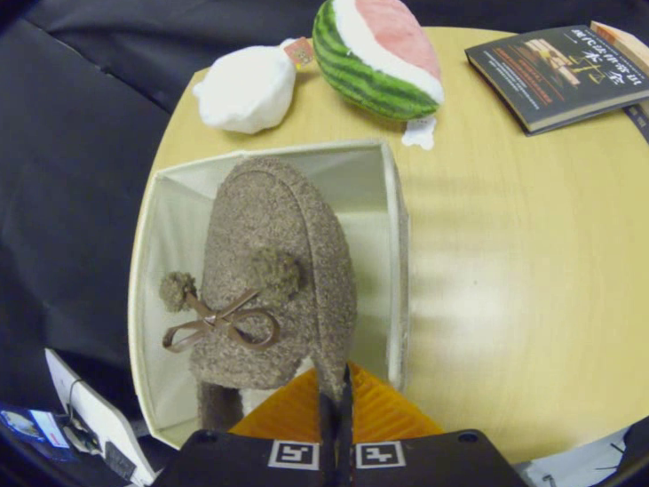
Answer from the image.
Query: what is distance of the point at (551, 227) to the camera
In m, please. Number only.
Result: 0.240
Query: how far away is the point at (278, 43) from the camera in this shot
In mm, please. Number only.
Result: 501
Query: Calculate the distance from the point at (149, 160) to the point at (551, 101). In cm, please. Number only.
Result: 97.3
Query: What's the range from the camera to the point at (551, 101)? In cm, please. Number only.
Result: 21.4
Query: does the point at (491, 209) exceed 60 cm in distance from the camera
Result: Nope.
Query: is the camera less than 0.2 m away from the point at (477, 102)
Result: Nope.
